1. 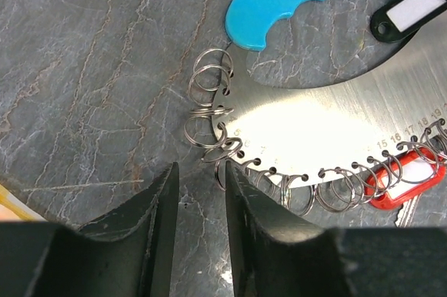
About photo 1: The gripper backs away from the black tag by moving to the left.
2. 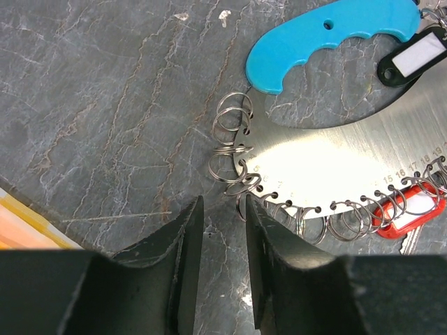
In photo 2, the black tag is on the right.
